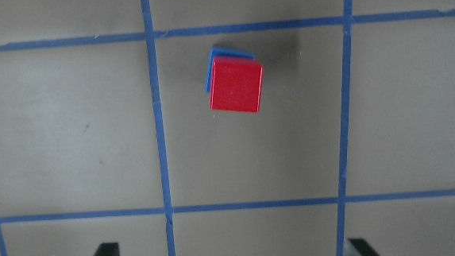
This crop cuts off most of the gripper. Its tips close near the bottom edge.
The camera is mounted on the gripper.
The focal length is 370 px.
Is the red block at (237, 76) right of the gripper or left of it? The side of the gripper that the red block at (237, 76) is on is the right.
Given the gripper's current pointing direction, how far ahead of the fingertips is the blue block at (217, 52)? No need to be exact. The along-axis distance from the fingertips to the blue block at (217, 52) works out to 10in.
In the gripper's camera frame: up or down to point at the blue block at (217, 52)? The gripper, to aim squarely at the blue block at (217, 52), must move in the image up.
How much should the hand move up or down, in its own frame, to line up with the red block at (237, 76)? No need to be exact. In the end effector's frame, the red block at (237, 76)'s up/down displacement from the approach line is 3in up.
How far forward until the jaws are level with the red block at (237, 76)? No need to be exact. The remaining forward travel before the fingers are even with the red block at (237, 76) is 8in.
